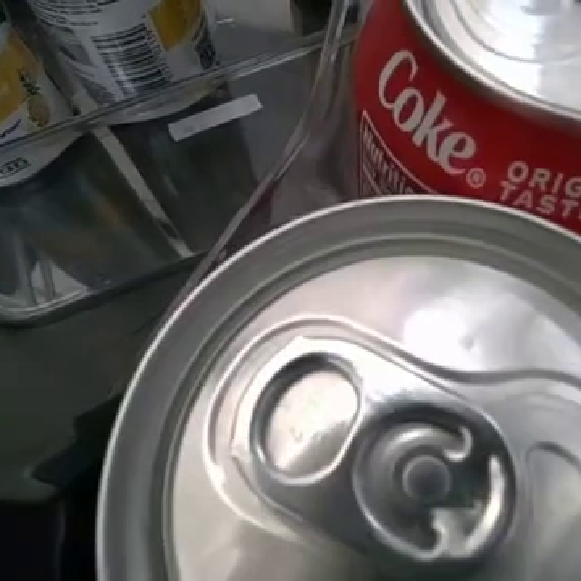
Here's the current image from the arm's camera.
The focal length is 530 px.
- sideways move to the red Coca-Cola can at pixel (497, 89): right by 1.2 cm
